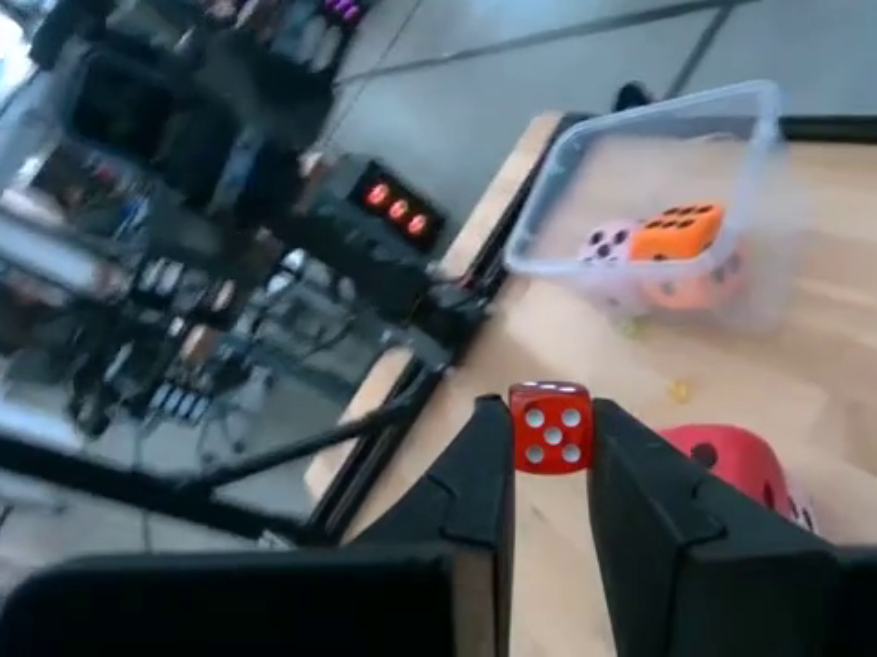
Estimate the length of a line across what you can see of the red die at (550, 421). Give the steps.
Real size ≈ 1.6 cm
Opposite edges: (550, 382), (550, 473)
Size in pixels = 473 - 382 = 91 px
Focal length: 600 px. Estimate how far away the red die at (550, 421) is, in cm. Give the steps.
Distance = focal length · real size / size in pixels = 600 · 1.6 / 91 = 10.5 cm
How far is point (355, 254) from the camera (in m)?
0.727
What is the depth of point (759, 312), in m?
0.558
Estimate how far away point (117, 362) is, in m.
1.952
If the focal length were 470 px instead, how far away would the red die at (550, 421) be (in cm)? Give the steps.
Distance = focal length · real size / size in pixels = 470 · 1.6 / 91 = 8.3 cm
